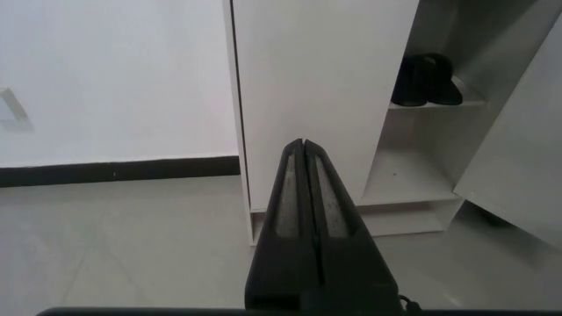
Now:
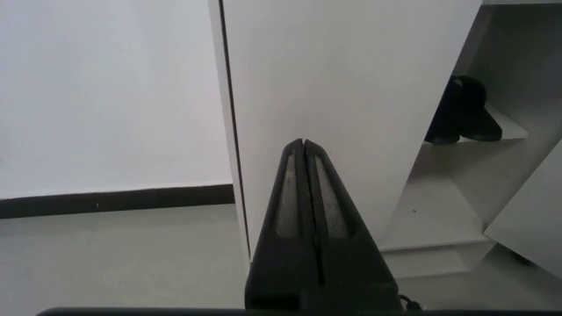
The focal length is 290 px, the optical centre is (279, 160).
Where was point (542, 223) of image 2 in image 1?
[496, 176]
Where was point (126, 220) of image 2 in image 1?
[140, 188]
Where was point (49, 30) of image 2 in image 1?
[83, 13]
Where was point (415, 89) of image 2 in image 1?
[381, 52]
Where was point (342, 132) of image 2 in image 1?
[325, 87]
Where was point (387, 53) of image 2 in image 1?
[357, 22]
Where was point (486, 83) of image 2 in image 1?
[455, 62]
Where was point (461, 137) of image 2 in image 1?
[428, 102]
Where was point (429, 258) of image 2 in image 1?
[409, 218]
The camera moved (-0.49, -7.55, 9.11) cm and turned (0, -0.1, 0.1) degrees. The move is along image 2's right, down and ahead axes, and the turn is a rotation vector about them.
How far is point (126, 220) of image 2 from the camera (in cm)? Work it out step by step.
In image 1: (140, 188)
Lens distortion: small
Corrected for the turn = (140, 188) rotated by (0, 0.1, -0.1) degrees = (141, 188)
Disparity in y = 188 − 220 = -32 px
Pixels from centre = 188 − 160 = 28 px
Depth = (focal length × move down − pixels from centre × move ahead) / disparity = (290 × (-7.55) − 28 × 9.11) / (-32) = (-2189.5 − 255.08) / (-32) = -2444.58 / (-32) = 76.4 cm
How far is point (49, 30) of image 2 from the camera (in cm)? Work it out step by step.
In image 1: (83, 13)
Lens distortion: small
Corrected for the turn = (83, 13) rotated by (0, 0.1, -0.1) degrees = (83, 14)
Disparity in x = 83 − 49 = 34 px
Pixels from centre = 83 − 279 = -196 px
Depth = (focal length × move right − pixels from centre × move ahead) / disparity = (290 × (-0.49) − (-196) × 9.11) / 34 = (-142.1 − (-1785.56)) / 34 = 1643.46 / 34 = 48.3 cm
